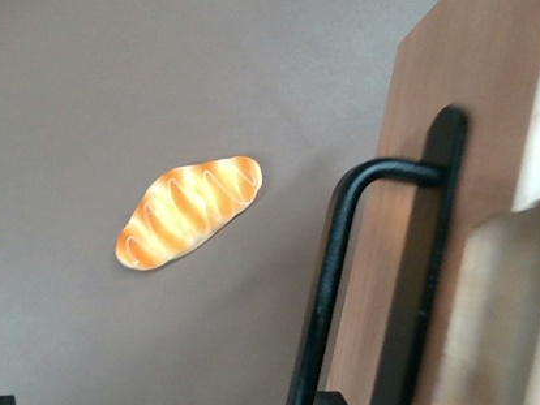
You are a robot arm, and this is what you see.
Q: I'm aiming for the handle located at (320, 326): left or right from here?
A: right
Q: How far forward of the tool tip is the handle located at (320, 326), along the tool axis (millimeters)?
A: 18 millimeters
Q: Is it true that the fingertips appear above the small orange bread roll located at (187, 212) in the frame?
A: no
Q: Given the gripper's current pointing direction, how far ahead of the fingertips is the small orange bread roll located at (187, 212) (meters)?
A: 0.227 meters
